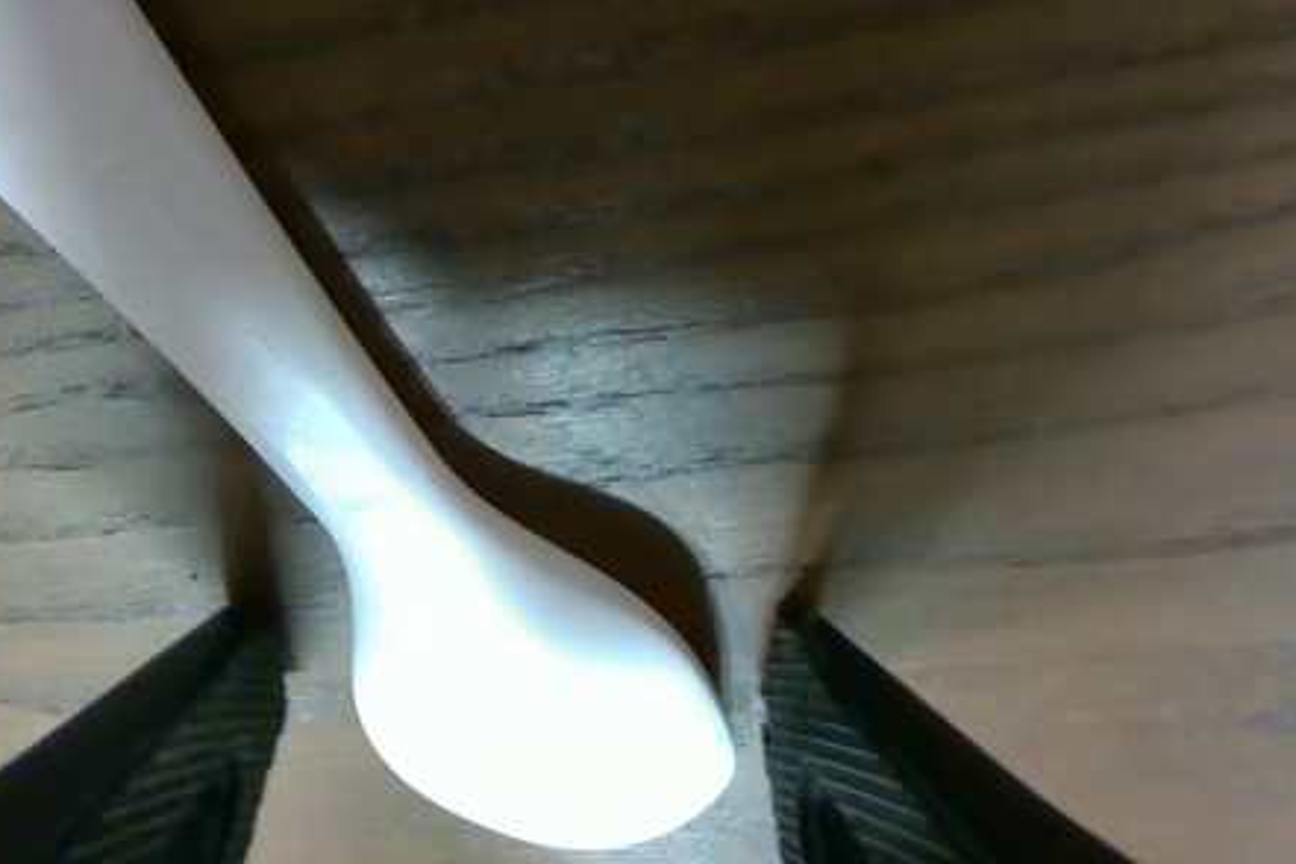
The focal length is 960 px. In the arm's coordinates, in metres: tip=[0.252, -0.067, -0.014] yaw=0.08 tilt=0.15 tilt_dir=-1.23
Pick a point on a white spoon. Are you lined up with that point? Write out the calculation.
White spoon: at (536, 697)
Where the gripper would land: (515, 681)
Error right in the picture ≈ 0.002 m
Error up in the picture ≈ 0.000 m
Picture right, in the arm's axes = (cos(yaw), sin(yaw)) = (cos(0.08), sin(0.08)) = (0.997, 0.080)
Picture up, in the arm's axes = (-sin(yaw), cos(yaw)) = (-0.080, 0.997)
Move = error right * picture right + error up * picture up = 0.002 * (0.997, 0.080) + 0.000 * (-0.080, 0.997) = (0.002, 0.000) m
Goal = tip + move = (0.252, -0.067) + (0.002, 0.000) = (0.254, -0.067) m
Distance to move = sqrt(0.002^2 + 0.000^2) = 0.002 m
Lined up (within 0.02 m)? 0.002 < 0.02, so yes
